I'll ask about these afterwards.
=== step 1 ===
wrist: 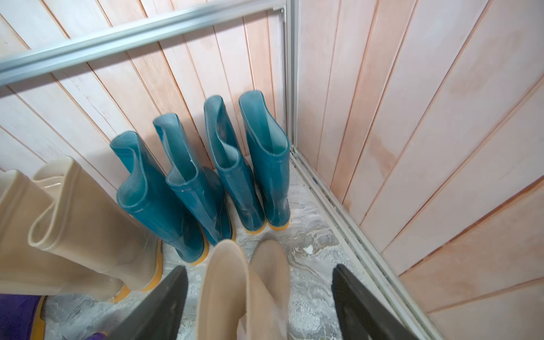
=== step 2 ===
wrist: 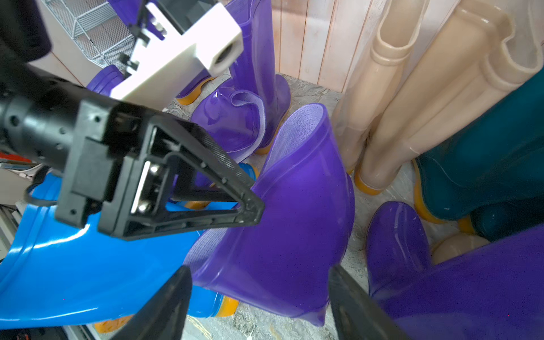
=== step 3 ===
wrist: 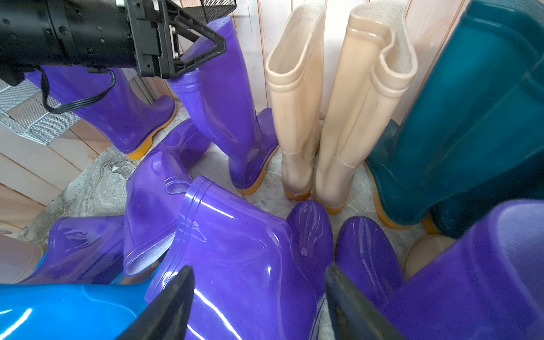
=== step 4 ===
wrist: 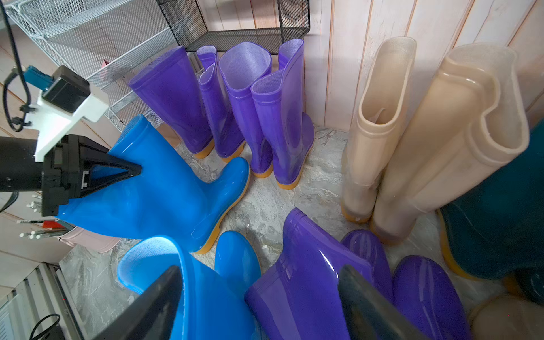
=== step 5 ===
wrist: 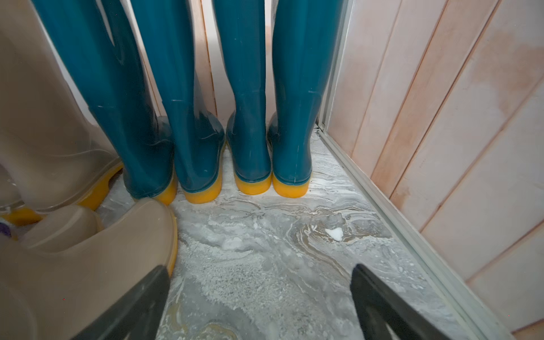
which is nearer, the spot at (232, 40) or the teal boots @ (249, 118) The spot at (232, 40).
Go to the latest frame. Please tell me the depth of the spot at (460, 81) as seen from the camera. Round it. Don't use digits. Nine inches.
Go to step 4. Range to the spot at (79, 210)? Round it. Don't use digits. Ten inches.
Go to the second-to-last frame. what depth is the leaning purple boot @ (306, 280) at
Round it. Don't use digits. Ten inches.
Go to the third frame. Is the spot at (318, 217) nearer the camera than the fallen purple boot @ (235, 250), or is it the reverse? The fallen purple boot @ (235, 250).
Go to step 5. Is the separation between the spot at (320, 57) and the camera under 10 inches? Yes.
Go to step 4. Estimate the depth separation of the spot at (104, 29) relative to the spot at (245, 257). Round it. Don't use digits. Four inches.
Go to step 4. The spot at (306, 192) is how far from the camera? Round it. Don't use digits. Eighteen inches.
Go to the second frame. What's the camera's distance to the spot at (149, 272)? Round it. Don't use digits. Ten inches.
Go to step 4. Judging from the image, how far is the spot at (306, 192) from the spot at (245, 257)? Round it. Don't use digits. Eight inches.
